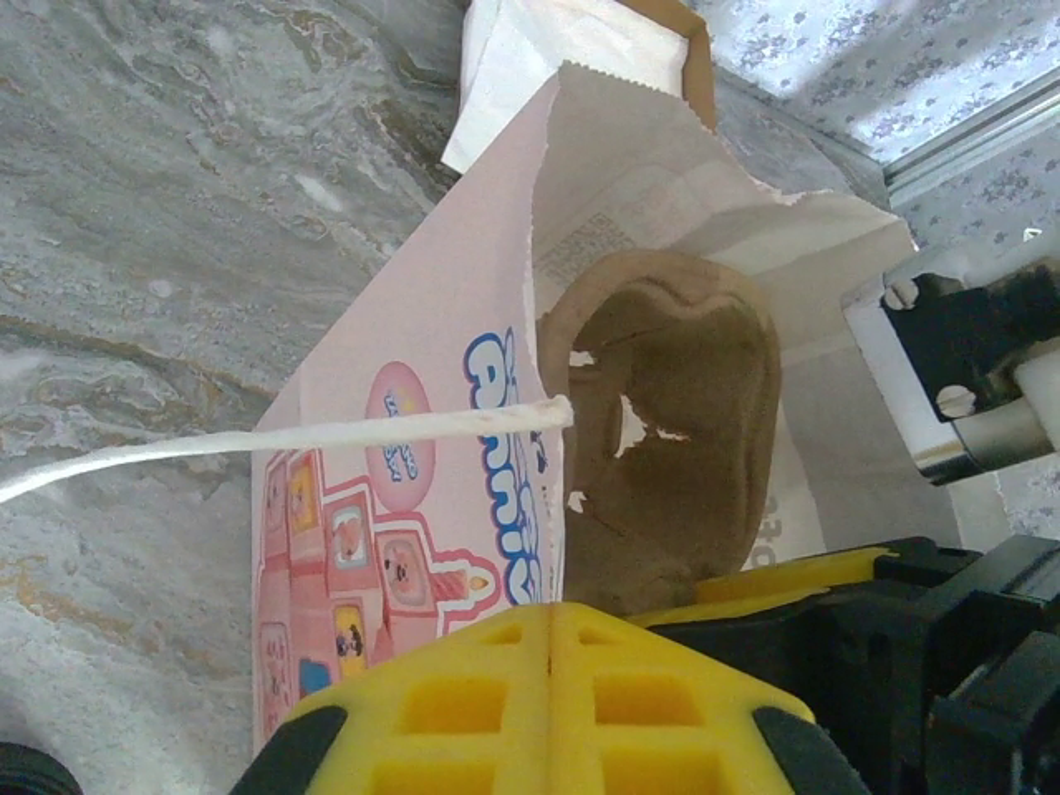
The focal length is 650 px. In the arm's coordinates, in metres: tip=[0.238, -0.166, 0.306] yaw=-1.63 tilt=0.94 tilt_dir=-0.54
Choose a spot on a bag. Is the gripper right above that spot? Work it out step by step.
Bag: at (414, 464)
Where the gripper would land: (252, 635)
Error right in the image ~ -0.001 m
Error up in the image ~ 0.038 m
Image right, in the arm's axes = (cos(yaw), sin(yaw)) = (cos(-1.63), sin(-1.63)) = (-0.059, -0.998)
Image up, in the arm's axes = (-sin(yaw), cos(yaw)) = (0.998, -0.059)
Move = error right * image right + error up * image up = -0.001 * (-0.059, -0.998) + 0.038 * (0.998, -0.059) = (0.038, -0.001) m
New position = tip + move = (0.238, -0.166) + (0.038, -0.001) = (0.276, -0.167) m
Length of the move = sqrt(0.038**2 + (-0.001)**2) = 0.038 m
Lined up (within 0.02 m)? 0.038 >= 0.02, so no
